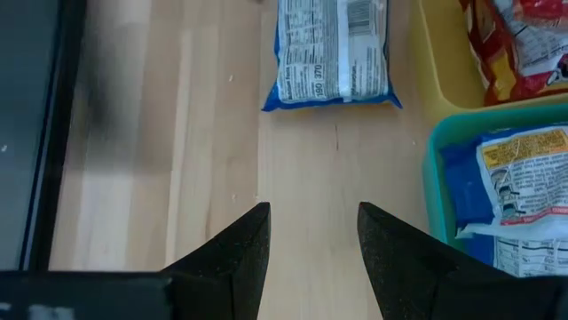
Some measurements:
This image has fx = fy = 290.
### can u tell if the green tray at (x=440, y=178) is left or right of gripper
Right.

### Suppose you drive the end effector forward by 0.05 metres. Would you still come up short of the green tray at (x=440, y=178)? True or false?
True.

